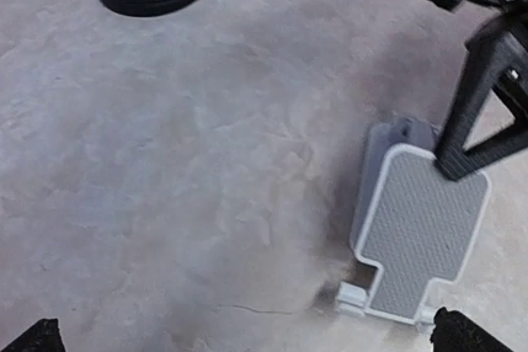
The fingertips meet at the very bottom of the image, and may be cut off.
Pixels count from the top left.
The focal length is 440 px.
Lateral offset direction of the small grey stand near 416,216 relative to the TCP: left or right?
Right, as far as I can tell.

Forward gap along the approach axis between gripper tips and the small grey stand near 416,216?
The small grey stand near 416,216 is 11.1 centimeters ahead.

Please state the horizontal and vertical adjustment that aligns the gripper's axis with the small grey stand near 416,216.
It's 9.1 centimeters to the right and 4.9 centimeters down in the gripper's frame.

